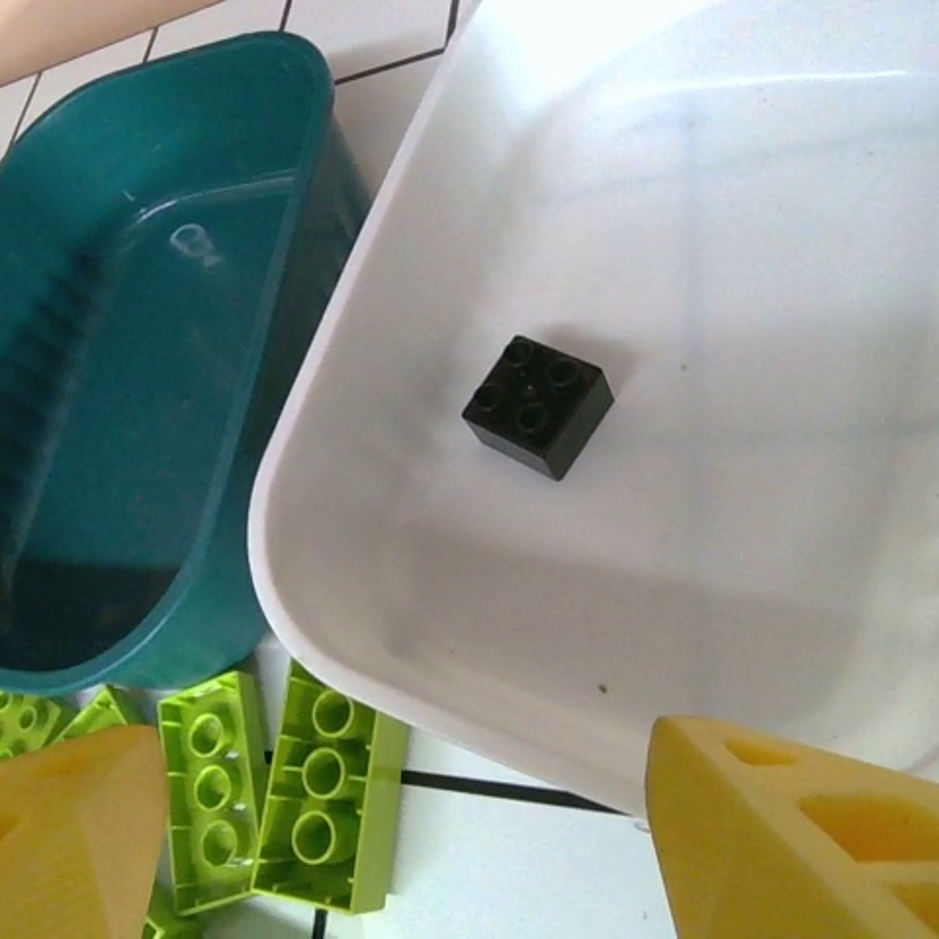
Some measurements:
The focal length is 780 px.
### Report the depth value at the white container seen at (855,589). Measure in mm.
Roughly 188 mm from the viewpoint.

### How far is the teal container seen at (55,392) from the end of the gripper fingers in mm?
296 mm.

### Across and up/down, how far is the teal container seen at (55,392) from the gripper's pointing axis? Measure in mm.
It's 148 mm left and 45 mm down.

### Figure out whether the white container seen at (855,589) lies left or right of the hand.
Going by the photo, right.

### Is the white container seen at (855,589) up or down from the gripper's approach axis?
You'd move down.

